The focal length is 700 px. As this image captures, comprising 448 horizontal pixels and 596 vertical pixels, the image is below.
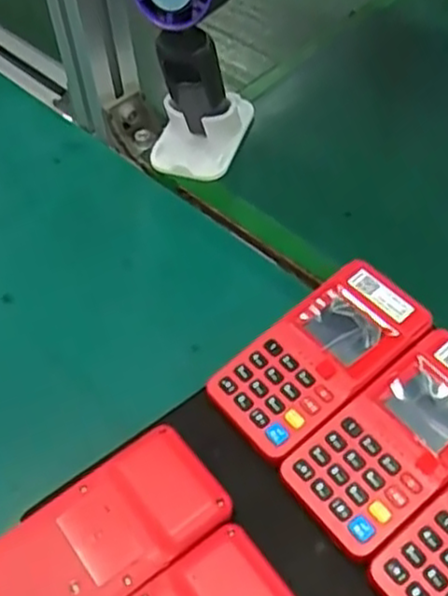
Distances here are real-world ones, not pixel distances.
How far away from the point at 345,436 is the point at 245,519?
6.7 cm

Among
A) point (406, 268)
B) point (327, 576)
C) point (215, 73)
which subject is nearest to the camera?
point (327, 576)

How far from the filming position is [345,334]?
0.39 m

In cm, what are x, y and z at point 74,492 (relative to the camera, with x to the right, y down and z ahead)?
(-7.6, 9.8, 35.3)

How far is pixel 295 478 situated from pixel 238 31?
53.2 cm

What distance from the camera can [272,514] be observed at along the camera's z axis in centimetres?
36.2

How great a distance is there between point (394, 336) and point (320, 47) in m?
0.36

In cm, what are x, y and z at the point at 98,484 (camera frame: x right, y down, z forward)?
(-6.4, 9.4, 35.4)

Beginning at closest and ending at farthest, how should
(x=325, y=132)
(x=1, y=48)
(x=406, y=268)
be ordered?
(x=1, y=48), (x=325, y=132), (x=406, y=268)

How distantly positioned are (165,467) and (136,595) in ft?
0.20

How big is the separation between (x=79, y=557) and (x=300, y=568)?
108 millimetres

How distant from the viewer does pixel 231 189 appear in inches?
20.48

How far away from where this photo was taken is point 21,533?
1.119ft

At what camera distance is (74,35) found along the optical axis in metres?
0.60

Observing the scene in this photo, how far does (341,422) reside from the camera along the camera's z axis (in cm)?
36.7

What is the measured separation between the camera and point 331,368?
1.256 feet

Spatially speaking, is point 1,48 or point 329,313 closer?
point 329,313

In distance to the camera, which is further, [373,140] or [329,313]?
[373,140]

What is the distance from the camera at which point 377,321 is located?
396 millimetres

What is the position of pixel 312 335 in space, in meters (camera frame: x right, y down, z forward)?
(0.050, 0.021, 0.398)

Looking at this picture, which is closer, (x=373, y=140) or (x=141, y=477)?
(x=141, y=477)

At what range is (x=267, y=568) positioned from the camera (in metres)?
0.33

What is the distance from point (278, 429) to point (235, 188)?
0.707ft
